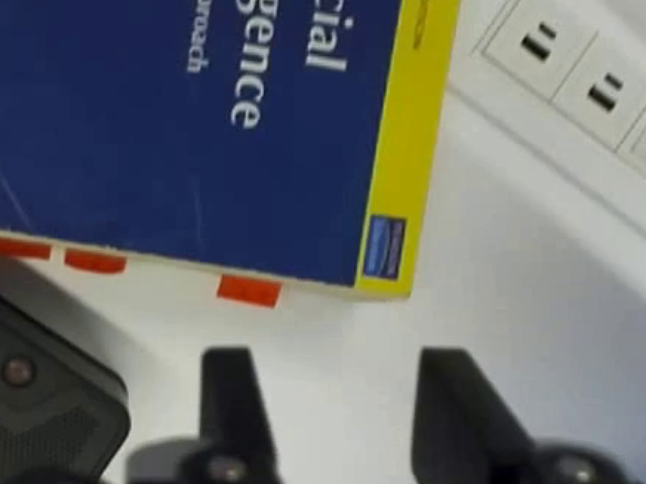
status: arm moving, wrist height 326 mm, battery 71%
For the spot at (557, 345) and the spot at (135, 139), how much farther from the camera is the first? Estimated 9.9 cm.
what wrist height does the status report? 326 mm
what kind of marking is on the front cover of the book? white lettering
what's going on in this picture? a robot gripper is over a white surface with a thick blue and yellow book on it, a dark device at the lower left and some power outlets at the upper right.
Of the spot at (225, 415) and the spot at (308, 390), which one is farther from the camera? I think the spot at (308, 390).
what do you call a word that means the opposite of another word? an antonym
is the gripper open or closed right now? it's open
